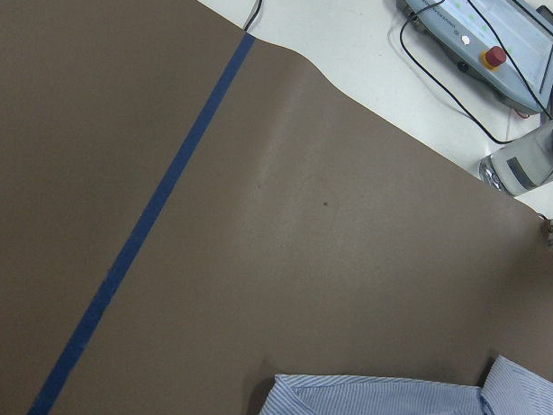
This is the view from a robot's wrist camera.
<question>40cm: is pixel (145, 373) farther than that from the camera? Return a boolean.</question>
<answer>False</answer>
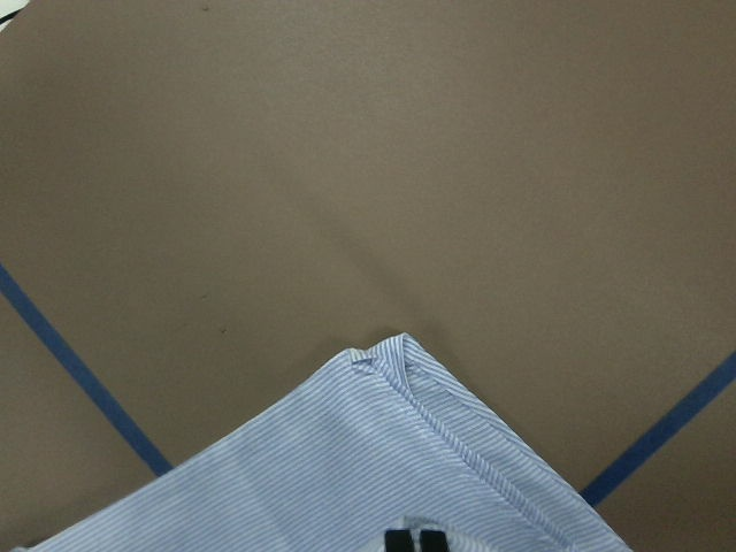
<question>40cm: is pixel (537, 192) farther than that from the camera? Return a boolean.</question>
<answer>False</answer>
